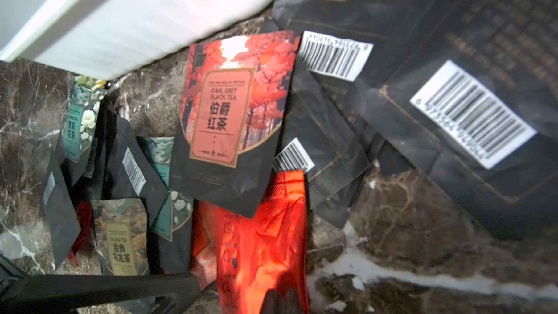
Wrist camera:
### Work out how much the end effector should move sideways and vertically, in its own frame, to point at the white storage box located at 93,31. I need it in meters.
left: 0.103; up: 0.104

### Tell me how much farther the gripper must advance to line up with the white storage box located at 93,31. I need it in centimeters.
7.3

